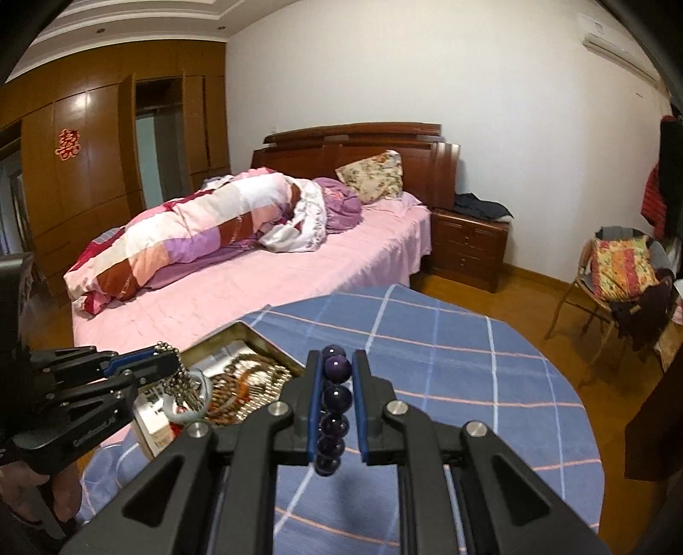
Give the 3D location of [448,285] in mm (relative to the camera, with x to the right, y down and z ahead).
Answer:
(769, -40, 1623)

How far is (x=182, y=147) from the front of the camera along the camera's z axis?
87.43 inches

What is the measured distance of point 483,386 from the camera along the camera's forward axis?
0.28m

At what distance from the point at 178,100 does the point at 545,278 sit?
399.8cm

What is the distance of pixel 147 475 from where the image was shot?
0.133ft

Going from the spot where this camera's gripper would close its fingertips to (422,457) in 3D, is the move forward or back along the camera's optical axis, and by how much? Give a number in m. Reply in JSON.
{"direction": "back", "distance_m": 0.076}

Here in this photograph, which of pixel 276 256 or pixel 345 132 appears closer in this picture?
pixel 276 256

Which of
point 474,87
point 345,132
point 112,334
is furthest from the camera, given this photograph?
point 345,132

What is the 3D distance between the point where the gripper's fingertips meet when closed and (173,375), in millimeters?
133

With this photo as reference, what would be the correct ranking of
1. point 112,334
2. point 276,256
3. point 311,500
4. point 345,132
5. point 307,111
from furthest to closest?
point 307,111 → point 345,132 → point 276,256 → point 112,334 → point 311,500

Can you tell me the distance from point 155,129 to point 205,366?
380.2cm

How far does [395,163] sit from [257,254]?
1.21 meters

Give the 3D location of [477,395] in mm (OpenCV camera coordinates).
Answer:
(178, 127, 268)

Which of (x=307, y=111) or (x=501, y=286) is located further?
(x=307, y=111)

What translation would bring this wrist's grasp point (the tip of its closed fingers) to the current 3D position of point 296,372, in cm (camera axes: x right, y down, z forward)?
(-4.5, 5.9, 16.7)

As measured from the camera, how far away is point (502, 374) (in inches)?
11.22

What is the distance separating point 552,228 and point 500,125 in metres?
0.84

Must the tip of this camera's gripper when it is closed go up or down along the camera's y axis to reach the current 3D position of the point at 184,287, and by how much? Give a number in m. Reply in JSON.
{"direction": "up", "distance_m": 0.053}

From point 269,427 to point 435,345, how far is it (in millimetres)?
330

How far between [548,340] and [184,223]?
1.90 m

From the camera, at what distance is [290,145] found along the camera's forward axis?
218.8 cm

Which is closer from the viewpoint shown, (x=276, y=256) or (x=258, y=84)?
(x=276, y=256)

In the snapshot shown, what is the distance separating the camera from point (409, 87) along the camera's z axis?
149.9 cm

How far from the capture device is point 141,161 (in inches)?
96.20

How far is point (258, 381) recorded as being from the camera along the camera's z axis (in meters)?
0.30

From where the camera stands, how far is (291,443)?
64 millimetres

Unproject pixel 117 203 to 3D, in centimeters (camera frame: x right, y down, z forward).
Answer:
(-216.1, -88.6, 184.6)
